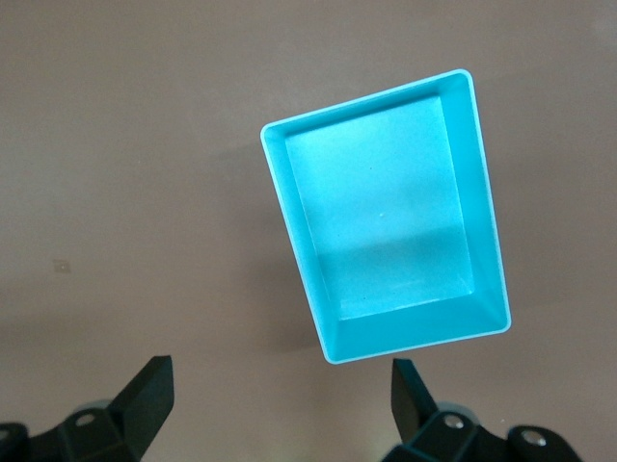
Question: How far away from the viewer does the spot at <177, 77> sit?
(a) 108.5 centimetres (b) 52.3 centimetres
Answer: b

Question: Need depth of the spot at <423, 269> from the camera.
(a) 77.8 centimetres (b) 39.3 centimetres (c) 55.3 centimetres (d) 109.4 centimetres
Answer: c

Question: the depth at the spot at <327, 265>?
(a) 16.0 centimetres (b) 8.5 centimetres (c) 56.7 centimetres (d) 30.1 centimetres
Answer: c

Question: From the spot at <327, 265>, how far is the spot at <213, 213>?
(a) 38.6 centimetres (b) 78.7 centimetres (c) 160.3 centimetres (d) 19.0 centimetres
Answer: d

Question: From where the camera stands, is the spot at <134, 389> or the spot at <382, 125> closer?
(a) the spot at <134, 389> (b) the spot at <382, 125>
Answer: a

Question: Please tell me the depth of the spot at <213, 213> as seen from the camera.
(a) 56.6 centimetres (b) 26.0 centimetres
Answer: a

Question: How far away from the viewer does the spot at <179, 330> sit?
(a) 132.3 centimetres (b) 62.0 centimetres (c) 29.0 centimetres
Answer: b

